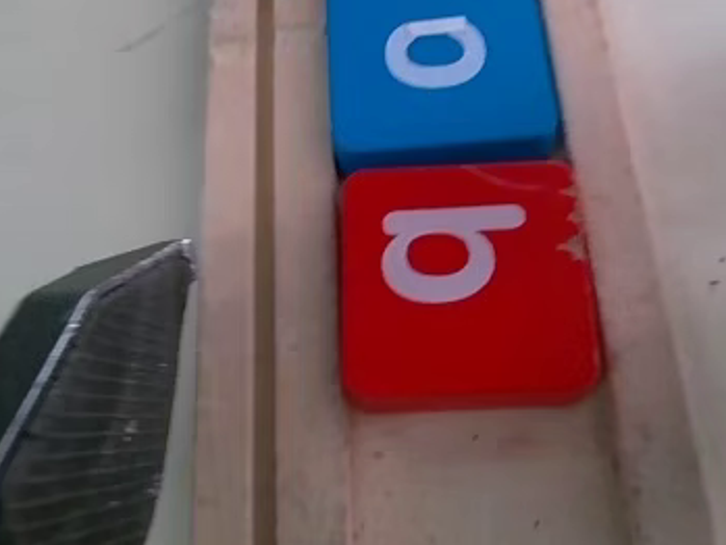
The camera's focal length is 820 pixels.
The surface at [26, 358] is it farther from camera than the surface at [238, 273]?
No
Give the depth of the surface at [475, 42] relative to the camera. Report lengths in centimeters.
12
How far back is the surface at [600, 32] relative to the surface at [464, 543], as seen by the camera? Report lengths in centimeters.
2
Does the surface at [333, 242] fall at a range of less than 18 centimetres from the camera?
Yes
Estimate, in the real 3D scene, the distance from the surface at [475, 42] to the surface at [464, 543]. Report lengths in centimeters.
7
In this picture, how far from the camera is the surface at [456, 15]? Report lengths in centimeters.
12
